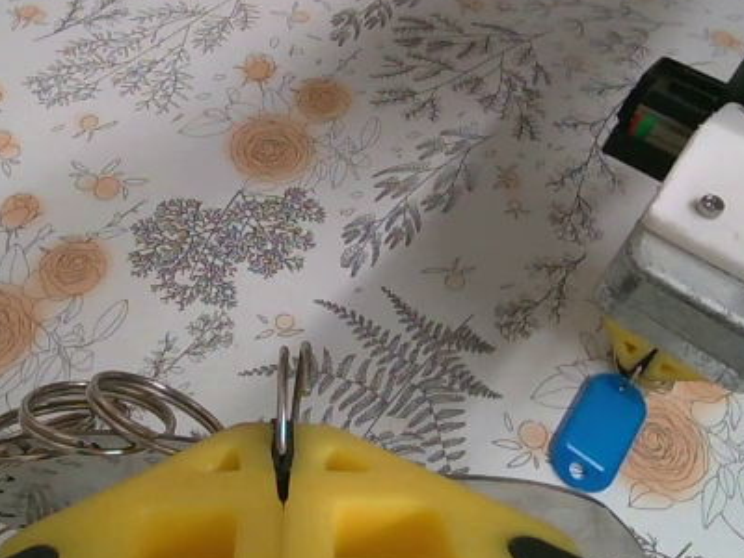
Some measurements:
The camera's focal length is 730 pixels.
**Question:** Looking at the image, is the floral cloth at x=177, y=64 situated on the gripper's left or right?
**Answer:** Confirmed: left.

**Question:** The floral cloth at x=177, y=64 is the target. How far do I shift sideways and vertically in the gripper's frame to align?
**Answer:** The gripper should go 5cm to the left and 3cm down.

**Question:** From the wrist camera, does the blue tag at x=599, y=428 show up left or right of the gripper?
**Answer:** Right, no doubt.

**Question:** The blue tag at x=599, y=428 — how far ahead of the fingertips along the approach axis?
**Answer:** It's 13cm.

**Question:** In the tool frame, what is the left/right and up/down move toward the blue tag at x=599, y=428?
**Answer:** The alignment correction needed for the blue tag at x=599, y=428 in gripper coordinates is 12cm to the right and 12cm down.

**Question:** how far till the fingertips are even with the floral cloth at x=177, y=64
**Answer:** About 30cm, forward only.

